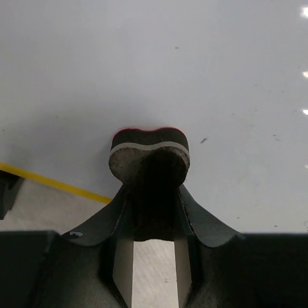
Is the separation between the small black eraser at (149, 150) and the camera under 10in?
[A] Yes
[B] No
A
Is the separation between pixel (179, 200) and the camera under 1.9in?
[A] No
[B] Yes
A
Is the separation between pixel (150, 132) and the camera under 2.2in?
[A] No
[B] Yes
A
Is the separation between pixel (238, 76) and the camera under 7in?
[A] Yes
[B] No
A
